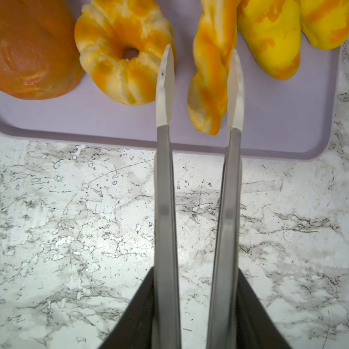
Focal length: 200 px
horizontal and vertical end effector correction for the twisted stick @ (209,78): 0.012m right and 0.076m up
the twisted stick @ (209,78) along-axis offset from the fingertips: 0.121m
